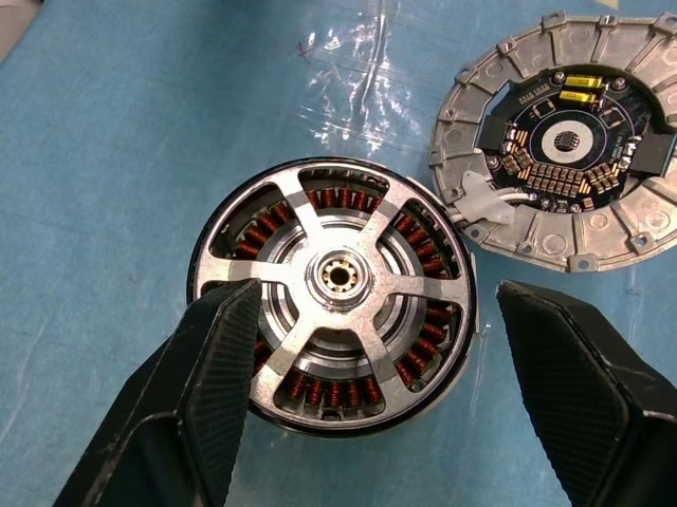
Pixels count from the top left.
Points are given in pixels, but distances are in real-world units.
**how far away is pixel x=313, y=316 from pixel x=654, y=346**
Around 160 mm

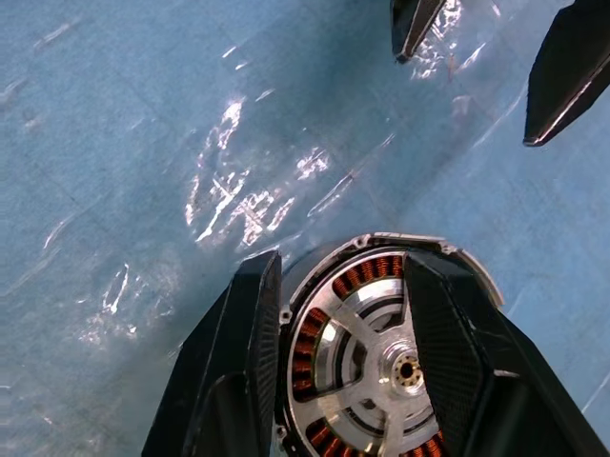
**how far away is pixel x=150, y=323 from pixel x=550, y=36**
Around 167 mm

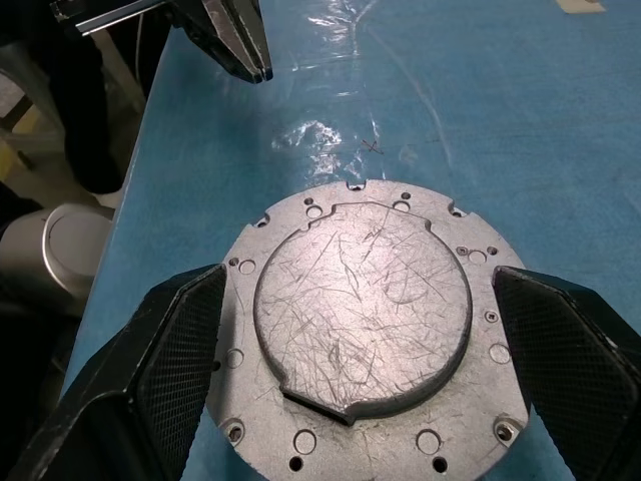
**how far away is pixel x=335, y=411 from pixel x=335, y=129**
Around 165 mm

